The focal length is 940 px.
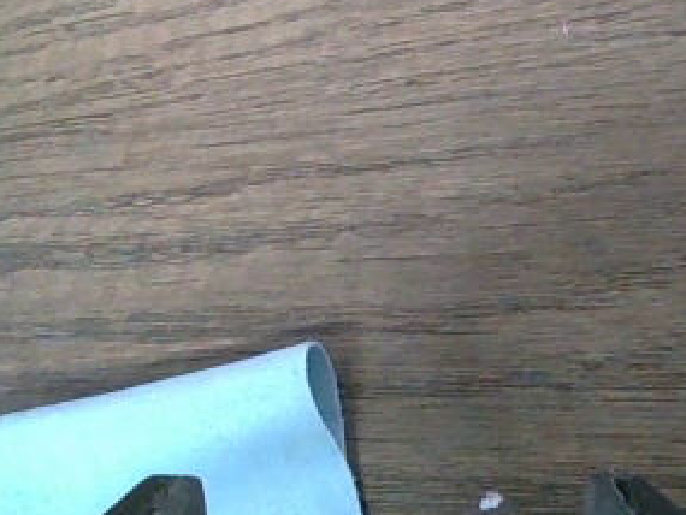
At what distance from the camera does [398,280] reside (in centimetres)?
13.9

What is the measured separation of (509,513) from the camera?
128mm

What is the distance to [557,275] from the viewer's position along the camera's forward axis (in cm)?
12.9

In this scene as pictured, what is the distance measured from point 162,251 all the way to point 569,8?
7.7 cm

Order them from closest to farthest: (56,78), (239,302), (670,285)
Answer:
(670,285) < (239,302) < (56,78)

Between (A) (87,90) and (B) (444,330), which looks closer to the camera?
(B) (444,330)

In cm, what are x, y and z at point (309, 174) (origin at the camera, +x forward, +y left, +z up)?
(14.8, 0.5, 1.3)

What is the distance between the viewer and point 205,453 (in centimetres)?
14.4

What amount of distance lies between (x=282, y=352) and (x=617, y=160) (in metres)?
0.056

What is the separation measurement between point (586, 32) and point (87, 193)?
0.090m

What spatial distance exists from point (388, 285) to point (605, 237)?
33 millimetres

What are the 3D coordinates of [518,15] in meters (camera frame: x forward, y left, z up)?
(0.136, -0.026, 0.036)

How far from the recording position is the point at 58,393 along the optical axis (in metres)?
0.164

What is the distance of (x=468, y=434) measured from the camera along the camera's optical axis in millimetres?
132

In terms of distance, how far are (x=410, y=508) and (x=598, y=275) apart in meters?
0.042

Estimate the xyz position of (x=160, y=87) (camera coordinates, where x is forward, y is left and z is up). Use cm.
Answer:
(16.4, 3.2, 3.0)

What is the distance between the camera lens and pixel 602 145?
0.129 m

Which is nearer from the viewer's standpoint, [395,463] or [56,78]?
[395,463]

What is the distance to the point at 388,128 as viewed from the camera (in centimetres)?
14.3

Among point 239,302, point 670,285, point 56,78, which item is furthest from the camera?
point 56,78

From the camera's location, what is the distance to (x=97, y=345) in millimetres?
162

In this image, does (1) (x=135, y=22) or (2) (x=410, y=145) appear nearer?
(2) (x=410, y=145)
